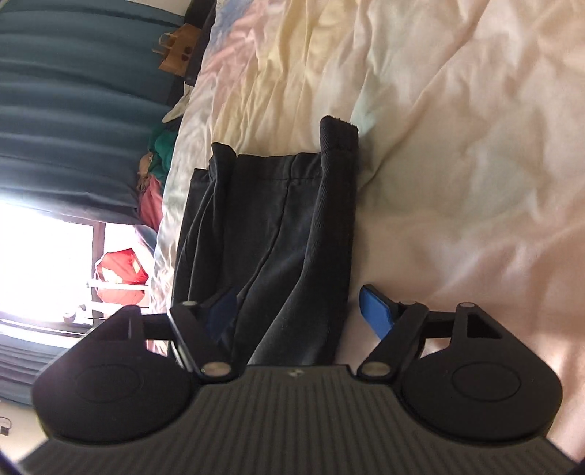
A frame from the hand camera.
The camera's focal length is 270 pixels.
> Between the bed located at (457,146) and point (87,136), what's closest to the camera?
the bed located at (457,146)
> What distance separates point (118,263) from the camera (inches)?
47.8 in
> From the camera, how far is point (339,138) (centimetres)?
15.8 cm
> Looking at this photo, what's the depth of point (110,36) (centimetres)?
114.1 cm
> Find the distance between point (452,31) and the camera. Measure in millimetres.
126 mm
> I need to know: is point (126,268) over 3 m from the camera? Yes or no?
no
